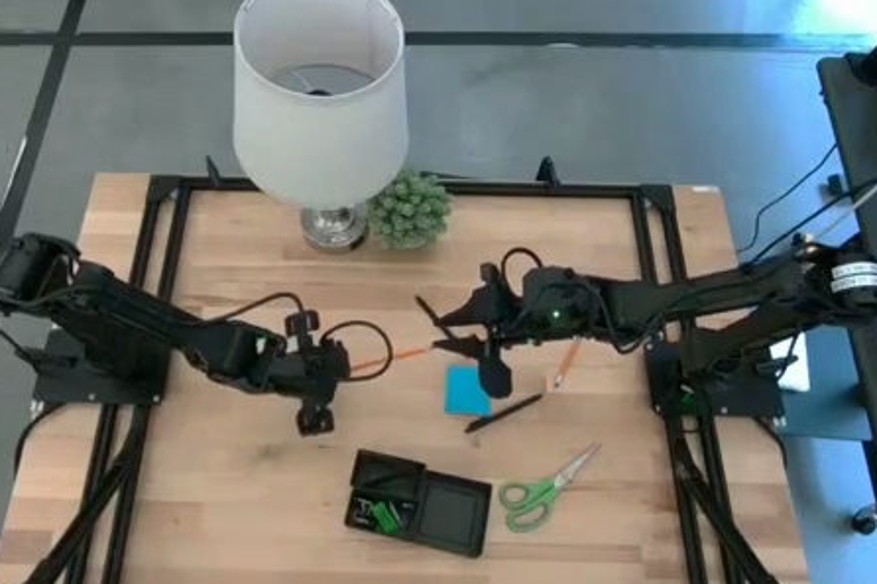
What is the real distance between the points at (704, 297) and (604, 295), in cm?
11.7
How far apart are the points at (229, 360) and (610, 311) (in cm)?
47.6
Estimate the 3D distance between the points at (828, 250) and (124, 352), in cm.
90.8
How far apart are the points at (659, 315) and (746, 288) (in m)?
0.099
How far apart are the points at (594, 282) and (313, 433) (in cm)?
44.2
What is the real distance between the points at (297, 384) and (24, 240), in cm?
34.7
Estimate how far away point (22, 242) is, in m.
0.688
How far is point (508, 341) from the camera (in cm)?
84.0
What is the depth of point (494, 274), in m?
0.877
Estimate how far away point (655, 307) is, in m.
0.757
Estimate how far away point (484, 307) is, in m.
0.793
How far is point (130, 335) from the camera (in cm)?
90.7
